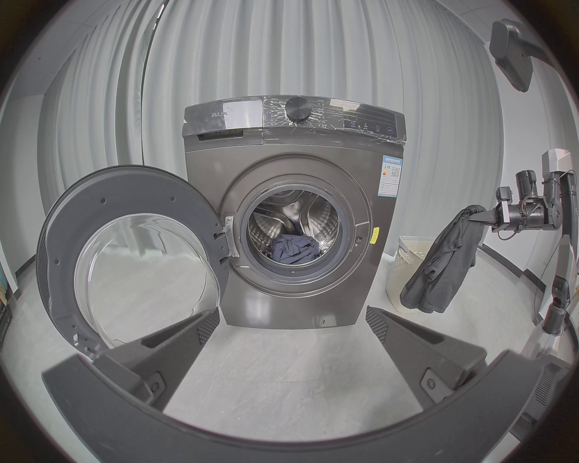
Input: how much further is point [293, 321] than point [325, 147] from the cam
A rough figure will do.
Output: 25 cm
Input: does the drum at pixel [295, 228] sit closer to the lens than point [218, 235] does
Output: No
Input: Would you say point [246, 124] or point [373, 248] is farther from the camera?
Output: Point [373, 248]
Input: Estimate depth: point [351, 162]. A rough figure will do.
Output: 36 cm
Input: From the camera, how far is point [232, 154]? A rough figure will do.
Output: 35 cm
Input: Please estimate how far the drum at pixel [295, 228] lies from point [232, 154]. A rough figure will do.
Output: 46 cm
